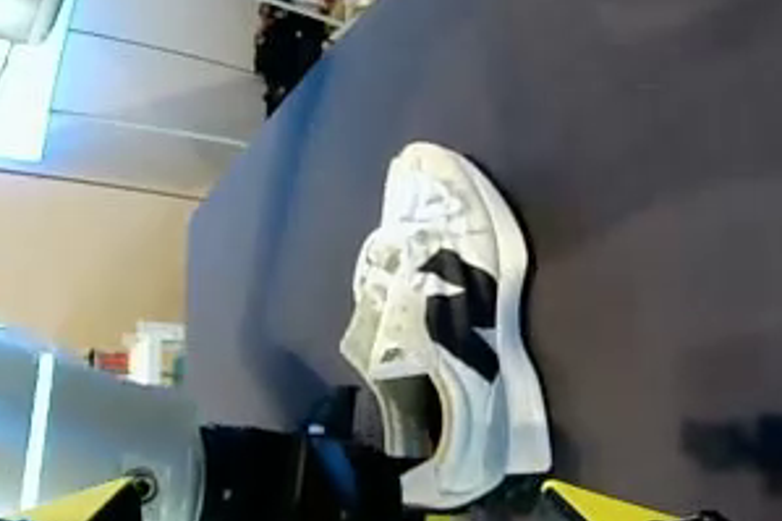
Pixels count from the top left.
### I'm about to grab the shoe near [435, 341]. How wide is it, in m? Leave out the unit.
0.128

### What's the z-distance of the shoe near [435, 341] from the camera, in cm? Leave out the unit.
35.8

